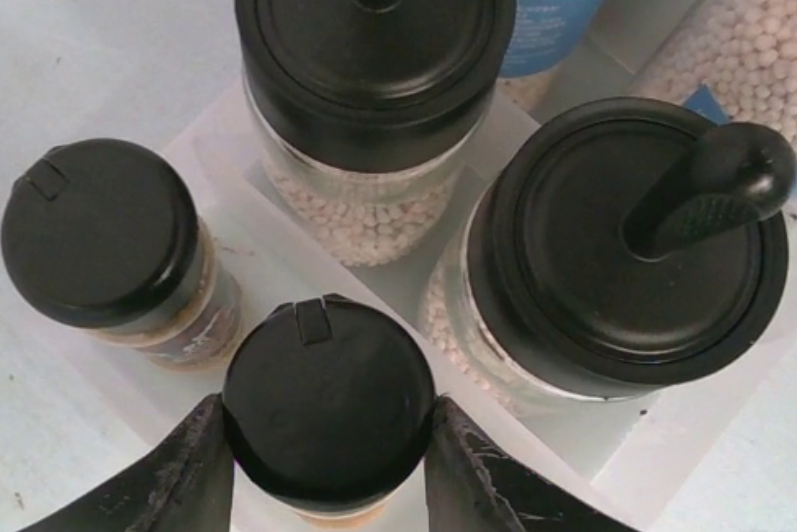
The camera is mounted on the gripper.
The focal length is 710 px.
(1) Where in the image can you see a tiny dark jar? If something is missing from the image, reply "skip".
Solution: (329, 396)
